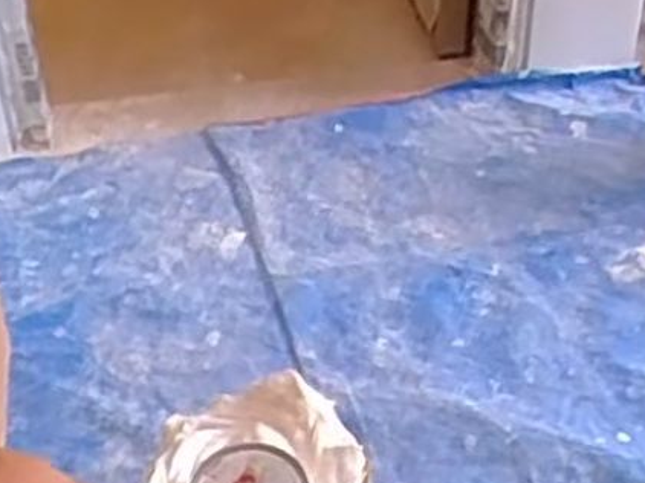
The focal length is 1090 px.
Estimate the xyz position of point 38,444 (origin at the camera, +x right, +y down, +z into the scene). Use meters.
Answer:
(-0.308, 0.220, 1.209)

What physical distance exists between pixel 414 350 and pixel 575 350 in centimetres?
19.5

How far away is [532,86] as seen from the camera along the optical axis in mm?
1784

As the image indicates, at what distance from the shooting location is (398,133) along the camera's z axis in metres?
1.69

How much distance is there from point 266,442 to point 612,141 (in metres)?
0.97

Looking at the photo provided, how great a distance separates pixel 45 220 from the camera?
5.014 feet

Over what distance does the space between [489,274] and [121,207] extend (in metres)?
0.53

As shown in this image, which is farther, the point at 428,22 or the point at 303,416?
the point at 428,22

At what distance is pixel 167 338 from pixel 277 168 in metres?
0.38

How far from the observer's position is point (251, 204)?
1.55 meters

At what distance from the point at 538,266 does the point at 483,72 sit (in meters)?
0.47

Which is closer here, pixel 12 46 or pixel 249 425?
pixel 249 425

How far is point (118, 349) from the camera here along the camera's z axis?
4.365ft

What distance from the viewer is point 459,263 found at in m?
1.46

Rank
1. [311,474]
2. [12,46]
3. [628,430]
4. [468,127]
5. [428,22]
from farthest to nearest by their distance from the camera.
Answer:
[428,22], [468,127], [12,46], [628,430], [311,474]

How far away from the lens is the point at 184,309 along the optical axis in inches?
54.54

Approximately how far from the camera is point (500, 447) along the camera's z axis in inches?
47.11

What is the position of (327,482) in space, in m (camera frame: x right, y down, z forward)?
(0.005, 0.197, 0.901)

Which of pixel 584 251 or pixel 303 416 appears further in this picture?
pixel 584 251

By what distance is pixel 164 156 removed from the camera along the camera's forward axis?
164.2cm

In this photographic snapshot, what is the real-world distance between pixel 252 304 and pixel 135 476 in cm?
28.4

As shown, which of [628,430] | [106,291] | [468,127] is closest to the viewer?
[628,430]

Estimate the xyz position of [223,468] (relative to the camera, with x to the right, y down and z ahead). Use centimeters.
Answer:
(-7.7, 17.8, 86.7)
